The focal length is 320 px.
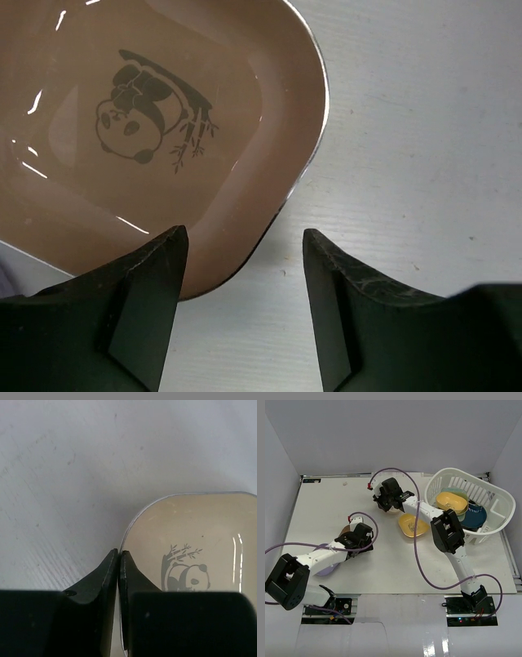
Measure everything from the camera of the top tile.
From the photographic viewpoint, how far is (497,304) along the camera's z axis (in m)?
0.033

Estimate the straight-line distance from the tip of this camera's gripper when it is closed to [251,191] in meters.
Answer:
0.024

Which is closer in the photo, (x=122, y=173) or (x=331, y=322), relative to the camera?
(x=331, y=322)

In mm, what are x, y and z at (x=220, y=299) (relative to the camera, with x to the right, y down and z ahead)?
(-20, 58, 185)

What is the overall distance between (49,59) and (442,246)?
0.230 metres

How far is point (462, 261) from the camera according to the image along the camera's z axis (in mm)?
193

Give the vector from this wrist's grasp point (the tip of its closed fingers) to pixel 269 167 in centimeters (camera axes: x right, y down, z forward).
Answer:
(1.2, -3.2, 0.6)

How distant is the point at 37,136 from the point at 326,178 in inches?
5.72

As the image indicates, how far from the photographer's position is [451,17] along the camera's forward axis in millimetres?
164

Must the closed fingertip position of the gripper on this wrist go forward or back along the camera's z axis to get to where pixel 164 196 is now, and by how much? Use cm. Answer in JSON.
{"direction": "forward", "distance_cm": 1.9}

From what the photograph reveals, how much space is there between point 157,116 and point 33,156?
6.1cm

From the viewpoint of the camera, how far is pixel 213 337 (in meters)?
0.190

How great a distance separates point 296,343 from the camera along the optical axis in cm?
19.6

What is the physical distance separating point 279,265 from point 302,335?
4.8 cm

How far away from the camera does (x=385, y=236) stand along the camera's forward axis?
0.185m

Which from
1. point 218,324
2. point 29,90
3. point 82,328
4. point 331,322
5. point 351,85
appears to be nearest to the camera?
point 82,328

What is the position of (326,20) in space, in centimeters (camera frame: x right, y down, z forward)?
(3.6, -9.0, 16.0)

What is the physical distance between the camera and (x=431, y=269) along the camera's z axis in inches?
7.58

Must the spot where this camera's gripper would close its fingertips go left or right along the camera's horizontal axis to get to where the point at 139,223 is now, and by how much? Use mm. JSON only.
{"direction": "left", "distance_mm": 55}

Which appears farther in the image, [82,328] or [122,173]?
[122,173]

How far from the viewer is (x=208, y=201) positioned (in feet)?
0.560

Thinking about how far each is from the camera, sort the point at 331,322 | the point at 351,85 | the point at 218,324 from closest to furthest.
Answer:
the point at 331,322, the point at 351,85, the point at 218,324

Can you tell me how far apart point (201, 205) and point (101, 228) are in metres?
0.051

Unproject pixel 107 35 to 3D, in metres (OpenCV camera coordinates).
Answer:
(-0.069, -0.076, 0.148)

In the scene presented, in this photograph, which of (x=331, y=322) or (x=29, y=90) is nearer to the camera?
(x=331, y=322)

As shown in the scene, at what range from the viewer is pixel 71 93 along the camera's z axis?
0.152 m

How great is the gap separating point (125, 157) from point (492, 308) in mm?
162
